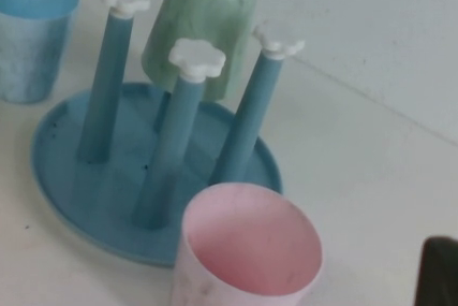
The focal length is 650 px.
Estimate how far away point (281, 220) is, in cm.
37.5
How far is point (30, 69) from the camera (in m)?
0.49
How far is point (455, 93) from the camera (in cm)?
60.1
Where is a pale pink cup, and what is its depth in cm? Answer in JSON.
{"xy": [249, 256], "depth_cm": 39.3}
